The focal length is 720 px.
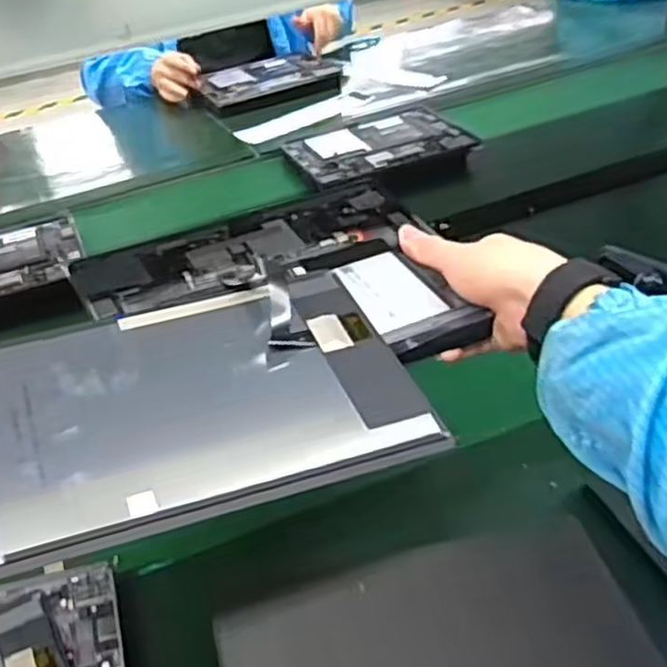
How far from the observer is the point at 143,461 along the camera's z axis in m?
0.37

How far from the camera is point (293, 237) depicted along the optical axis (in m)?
0.54

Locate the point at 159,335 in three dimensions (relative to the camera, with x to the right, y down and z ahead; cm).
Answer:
(-11.3, 0.2, 44.0)

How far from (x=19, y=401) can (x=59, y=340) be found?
0.181 ft

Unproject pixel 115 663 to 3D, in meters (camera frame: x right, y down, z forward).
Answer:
(-0.159, 0.238, 0.485)

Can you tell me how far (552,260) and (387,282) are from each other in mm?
105

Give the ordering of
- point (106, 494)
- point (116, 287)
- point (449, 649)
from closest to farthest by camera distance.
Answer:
1. point (106, 494)
2. point (449, 649)
3. point (116, 287)

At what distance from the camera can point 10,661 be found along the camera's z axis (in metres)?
0.47

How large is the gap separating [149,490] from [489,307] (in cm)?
24.6

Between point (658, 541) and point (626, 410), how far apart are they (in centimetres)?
6.5

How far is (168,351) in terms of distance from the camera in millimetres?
429

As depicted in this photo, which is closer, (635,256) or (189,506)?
(189,506)

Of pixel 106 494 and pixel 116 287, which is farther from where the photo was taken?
pixel 116 287

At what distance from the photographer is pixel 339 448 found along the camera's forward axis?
39.1 cm

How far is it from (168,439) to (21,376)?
0.323 feet

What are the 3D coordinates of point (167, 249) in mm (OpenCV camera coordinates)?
(-125, -60, 512)

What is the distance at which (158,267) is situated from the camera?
0.50 m

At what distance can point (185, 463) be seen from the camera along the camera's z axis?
0.37m

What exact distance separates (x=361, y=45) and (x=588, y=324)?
1.36m

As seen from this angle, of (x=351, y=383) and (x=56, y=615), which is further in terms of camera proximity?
(x=56, y=615)

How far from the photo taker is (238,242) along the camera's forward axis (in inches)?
20.78

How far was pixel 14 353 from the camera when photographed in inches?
16.20

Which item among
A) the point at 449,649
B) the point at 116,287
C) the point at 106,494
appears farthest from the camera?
the point at 116,287
